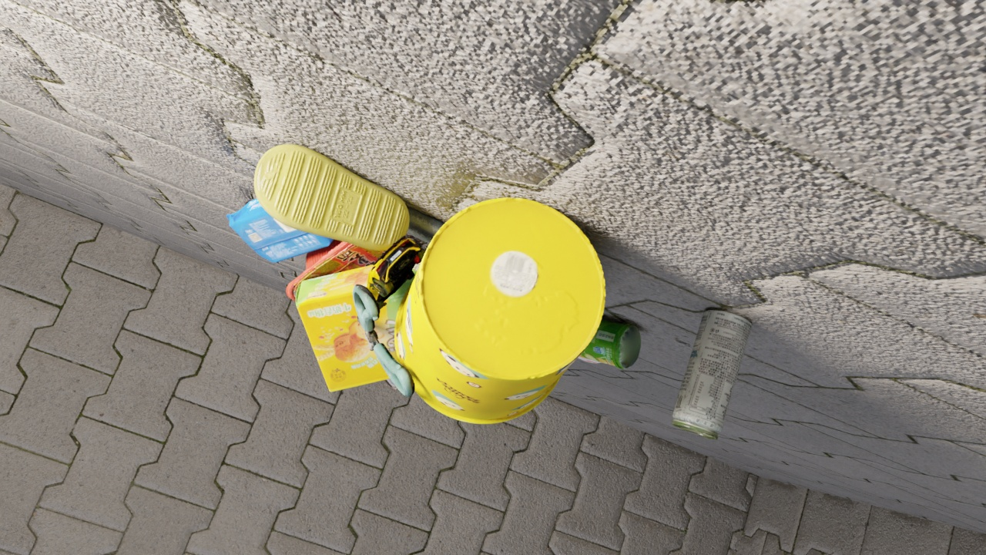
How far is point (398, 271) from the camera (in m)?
0.845
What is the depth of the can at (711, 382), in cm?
84.3
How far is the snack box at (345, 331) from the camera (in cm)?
100.6
